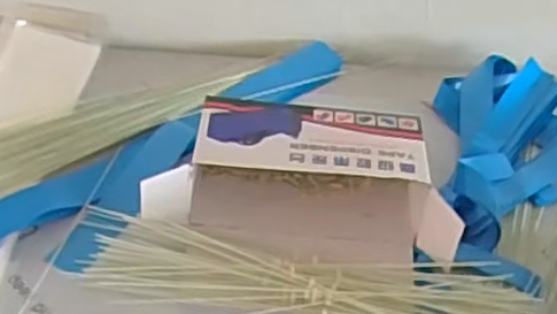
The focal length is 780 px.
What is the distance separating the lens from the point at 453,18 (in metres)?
0.916

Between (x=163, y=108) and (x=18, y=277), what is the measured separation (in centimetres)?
25.0

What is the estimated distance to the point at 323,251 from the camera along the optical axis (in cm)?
74.3

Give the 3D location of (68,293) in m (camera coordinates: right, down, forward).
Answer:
(-0.177, 0.115, 0.660)

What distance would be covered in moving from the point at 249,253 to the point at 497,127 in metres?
0.331

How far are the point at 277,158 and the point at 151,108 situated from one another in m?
0.209

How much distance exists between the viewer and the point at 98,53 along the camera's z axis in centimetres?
88.3

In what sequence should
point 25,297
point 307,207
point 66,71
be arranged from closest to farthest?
point 25,297 → point 307,207 → point 66,71

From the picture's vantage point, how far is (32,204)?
0.725m

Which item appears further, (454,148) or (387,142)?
(454,148)

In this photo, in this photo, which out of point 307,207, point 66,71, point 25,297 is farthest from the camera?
point 66,71

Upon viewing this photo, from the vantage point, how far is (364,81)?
3.002ft

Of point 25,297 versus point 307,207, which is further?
point 307,207

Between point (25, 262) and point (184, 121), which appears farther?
point (184, 121)

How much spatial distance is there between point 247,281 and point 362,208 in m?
0.155

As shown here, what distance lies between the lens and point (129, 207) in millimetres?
731

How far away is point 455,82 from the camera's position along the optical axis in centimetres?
87.5

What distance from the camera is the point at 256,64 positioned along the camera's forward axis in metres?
0.907

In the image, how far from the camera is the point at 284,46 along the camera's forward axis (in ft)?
3.064

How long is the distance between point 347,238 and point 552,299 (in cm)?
19.5

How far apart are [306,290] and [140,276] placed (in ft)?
0.471

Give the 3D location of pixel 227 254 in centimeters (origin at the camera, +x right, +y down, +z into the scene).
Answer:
(-4.3, 8.4, 67.4)

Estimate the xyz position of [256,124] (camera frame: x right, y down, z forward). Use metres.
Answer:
(-0.020, -0.029, 0.716)
